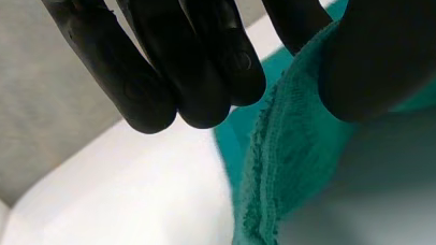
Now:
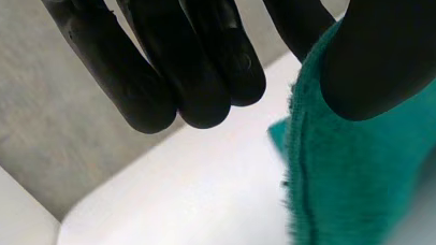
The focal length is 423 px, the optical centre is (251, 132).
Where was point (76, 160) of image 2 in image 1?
[27, 142]
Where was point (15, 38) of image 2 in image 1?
out of view
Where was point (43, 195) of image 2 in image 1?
out of view
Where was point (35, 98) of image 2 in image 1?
out of view
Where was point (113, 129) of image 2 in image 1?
[66, 107]
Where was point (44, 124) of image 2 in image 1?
out of view
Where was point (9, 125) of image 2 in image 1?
out of view
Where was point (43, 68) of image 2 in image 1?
out of view
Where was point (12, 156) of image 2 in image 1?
out of view
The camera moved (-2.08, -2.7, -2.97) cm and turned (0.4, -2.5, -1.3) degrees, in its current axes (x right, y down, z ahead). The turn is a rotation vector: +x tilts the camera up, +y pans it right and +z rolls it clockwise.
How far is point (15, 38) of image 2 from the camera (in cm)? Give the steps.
In image 1: out of view, so can't triangulate
Estimated depth ≈ 47.2 cm
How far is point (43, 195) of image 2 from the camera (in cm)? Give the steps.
In image 1: out of view, so can't triangulate
Estimated depth ≈ 55.3 cm
